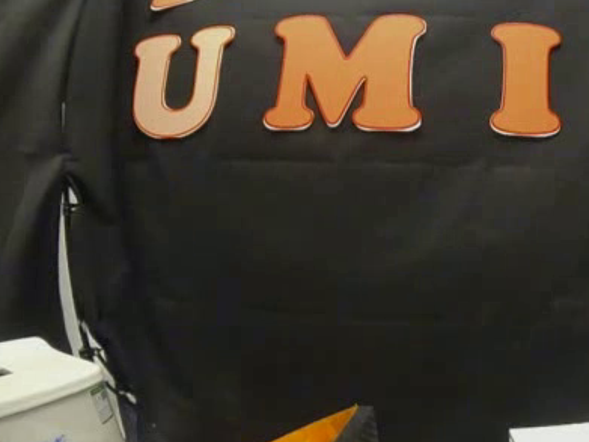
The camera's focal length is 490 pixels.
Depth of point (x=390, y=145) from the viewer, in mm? Maybe 1148 mm.
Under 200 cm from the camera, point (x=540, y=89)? Yes.
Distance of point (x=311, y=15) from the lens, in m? Roughly 1.223 m from the viewpoint.
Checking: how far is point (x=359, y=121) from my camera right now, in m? Around 1.172 m.
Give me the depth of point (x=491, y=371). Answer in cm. I'd estimate 109.3 cm.
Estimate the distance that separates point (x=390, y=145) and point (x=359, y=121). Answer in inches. roughly 4.1 in
